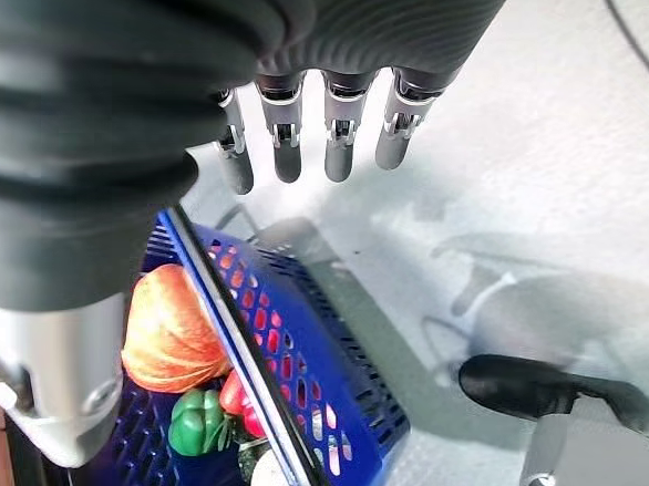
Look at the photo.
Ranking the spot at pixel (586, 167) and the spot at pixel (422, 2) by depth, the farther comes out as the spot at pixel (586, 167).
Checking the spot at pixel (276, 84) against the spot at pixel (401, 302), the farther from the camera turns out to be the spot at pixel (401, 302).
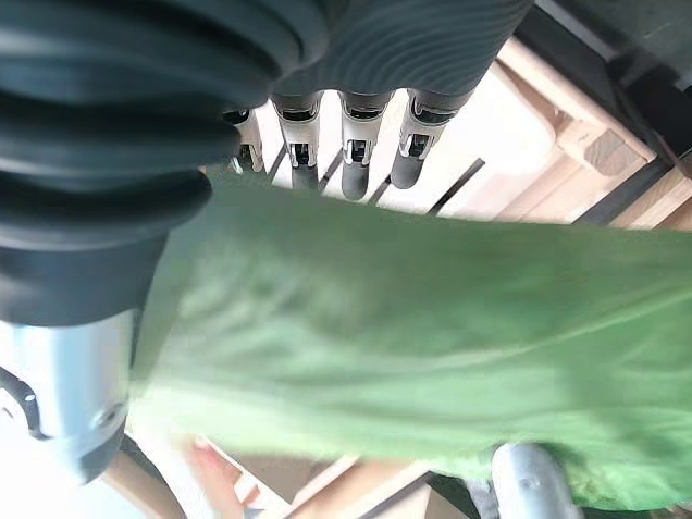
Ranking the spot at pixel (358, 207) and the spot at pixel (540, 298) by depth, the farther comes out as the spot at pixel (540, 298).
Checking the spot at pixel (321, 360) against the spot at pixel (656, 277), the farther from the camera turns out to be the spot at pixel (656, 277).
